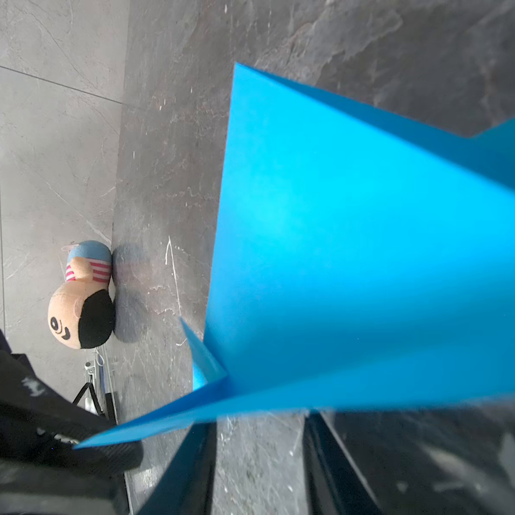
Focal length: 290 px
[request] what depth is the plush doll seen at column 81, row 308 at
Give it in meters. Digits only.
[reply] 0.454
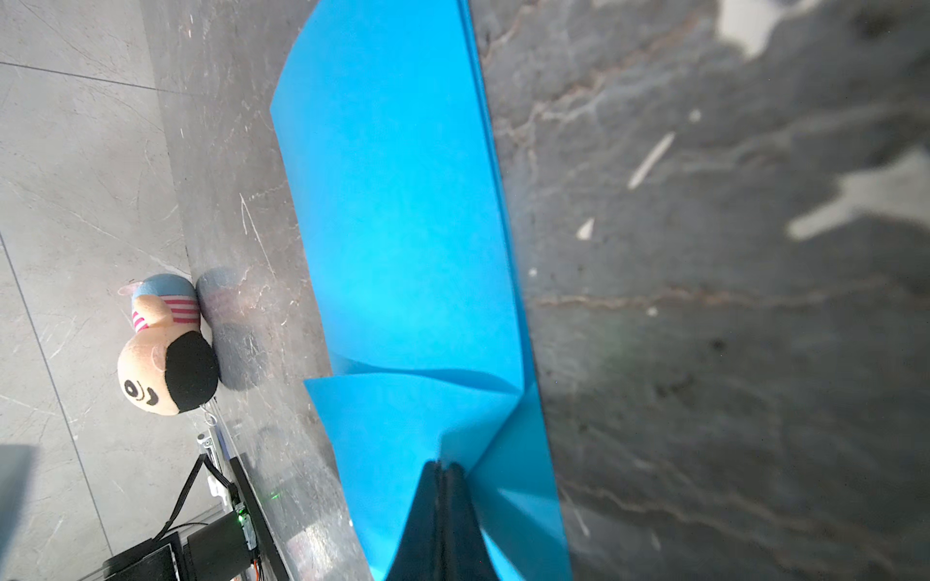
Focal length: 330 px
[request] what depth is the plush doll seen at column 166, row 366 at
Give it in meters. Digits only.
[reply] 0.385
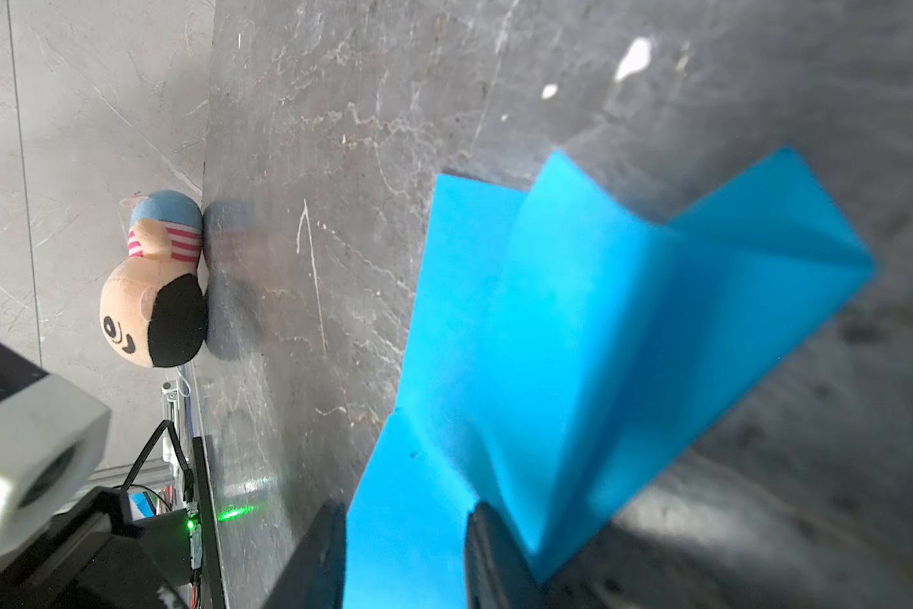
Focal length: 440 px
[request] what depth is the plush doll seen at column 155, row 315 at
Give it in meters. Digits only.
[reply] 0.418
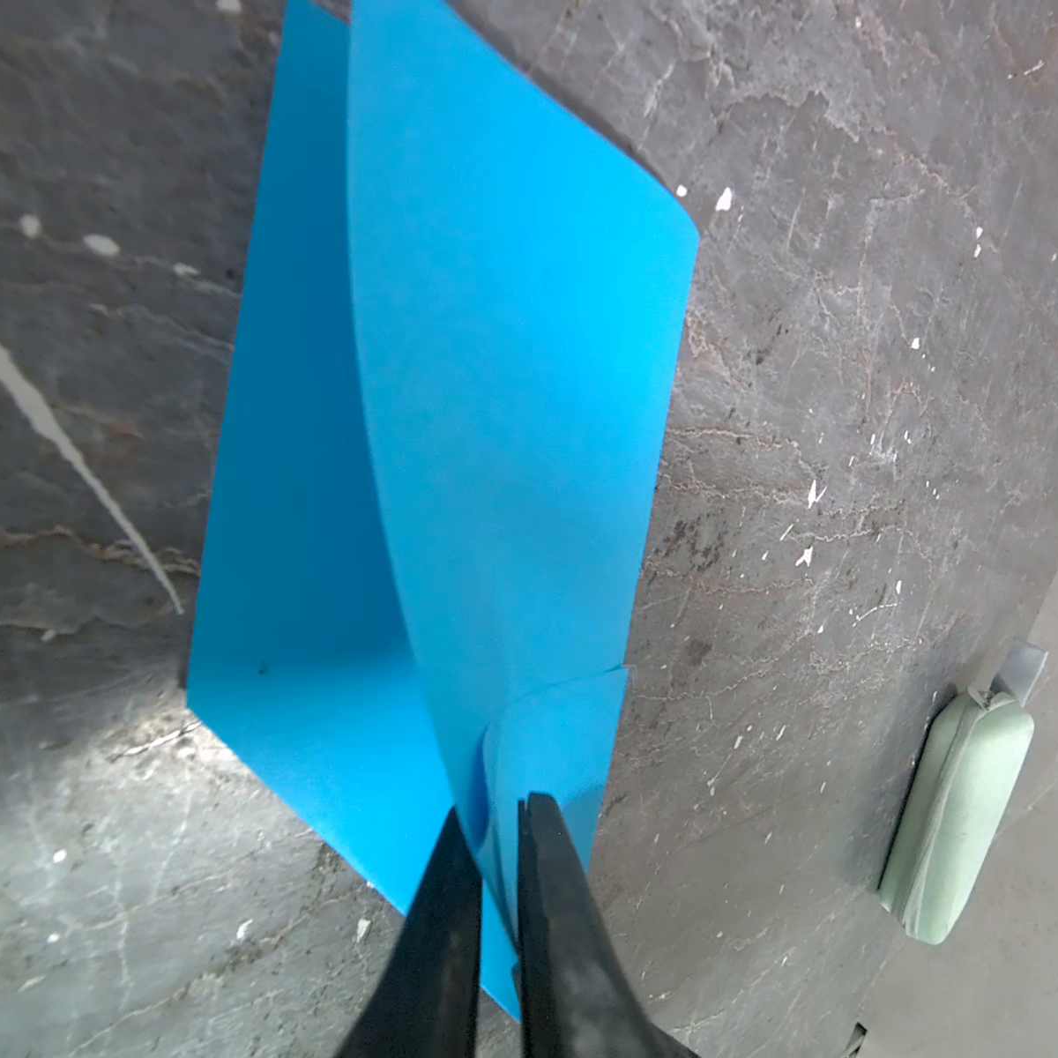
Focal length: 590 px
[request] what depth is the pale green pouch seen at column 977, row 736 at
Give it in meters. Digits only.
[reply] 0.391
